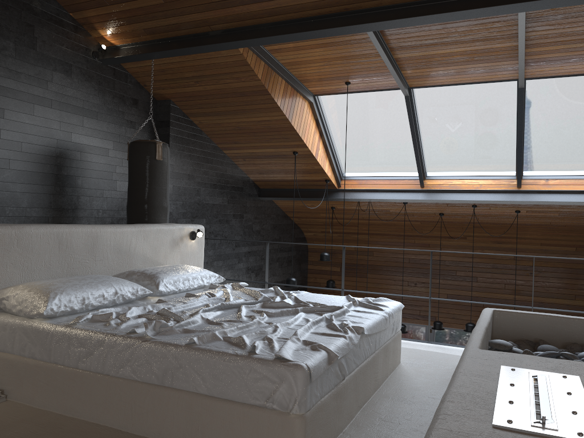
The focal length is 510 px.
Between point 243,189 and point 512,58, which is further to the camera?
point 243,189

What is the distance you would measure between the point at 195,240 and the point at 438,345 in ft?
8.31

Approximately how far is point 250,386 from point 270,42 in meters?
3.51

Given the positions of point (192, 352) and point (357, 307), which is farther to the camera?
point (357, 307)

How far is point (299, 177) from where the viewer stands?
309 inches

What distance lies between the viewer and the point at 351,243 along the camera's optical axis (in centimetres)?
1009

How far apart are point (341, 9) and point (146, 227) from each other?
2488 millimetres

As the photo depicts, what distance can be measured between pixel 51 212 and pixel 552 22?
198 inches

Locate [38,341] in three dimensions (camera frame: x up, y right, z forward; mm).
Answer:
(-629, -1293, 2579)

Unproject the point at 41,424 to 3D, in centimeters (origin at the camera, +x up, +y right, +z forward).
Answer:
(-97, -117, 237)

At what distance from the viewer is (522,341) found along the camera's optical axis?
11.2ft

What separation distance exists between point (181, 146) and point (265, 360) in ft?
16.2

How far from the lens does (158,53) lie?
205 inches

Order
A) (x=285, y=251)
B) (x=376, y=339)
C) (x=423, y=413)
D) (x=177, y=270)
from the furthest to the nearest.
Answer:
(x=285, y=251), (x=177, y=270), (x=376, y=339), (x=423, y=413)

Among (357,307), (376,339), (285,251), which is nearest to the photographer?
(376,339)

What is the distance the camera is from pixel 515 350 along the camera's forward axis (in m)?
3.13

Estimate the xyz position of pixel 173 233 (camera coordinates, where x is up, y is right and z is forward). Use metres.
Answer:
(-0.13, -1.02, 4.34)

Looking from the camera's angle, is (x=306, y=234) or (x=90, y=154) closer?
(x=90, y=154)

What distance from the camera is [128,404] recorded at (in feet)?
7.59

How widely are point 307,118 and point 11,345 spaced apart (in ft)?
16.1

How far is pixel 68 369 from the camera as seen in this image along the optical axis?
2.48 meters

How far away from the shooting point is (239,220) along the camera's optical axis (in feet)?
26.2

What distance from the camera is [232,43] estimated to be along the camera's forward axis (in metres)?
4.82
